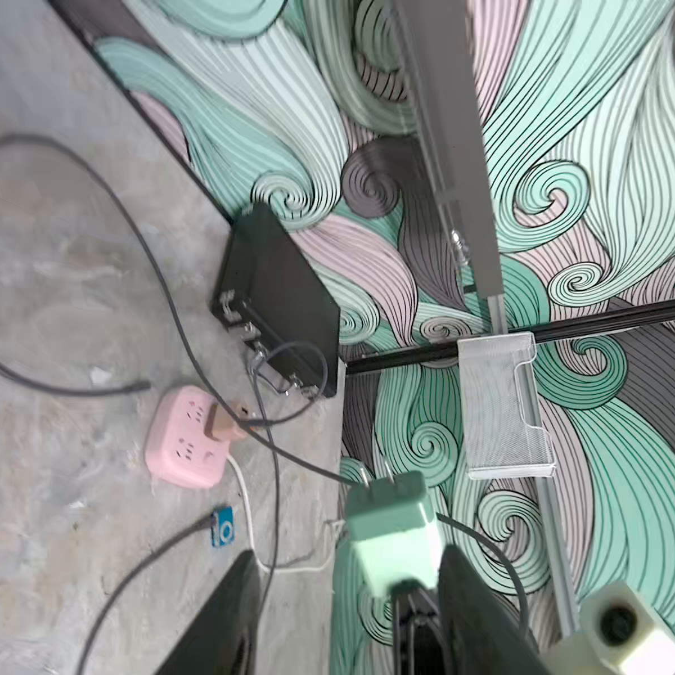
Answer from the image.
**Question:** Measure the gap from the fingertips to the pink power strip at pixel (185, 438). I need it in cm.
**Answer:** The pink power strip at pixel (185, 438) is 38.2 cm away.

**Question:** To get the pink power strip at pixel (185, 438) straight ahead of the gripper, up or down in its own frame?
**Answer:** For pointing at the pink power strip at pixel (185, 438), the required vertical shift in the tool frame is down.

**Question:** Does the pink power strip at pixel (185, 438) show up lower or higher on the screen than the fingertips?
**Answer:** In the picture, the pink power strip at pixel (185, 438) appears higher than the fingertips.

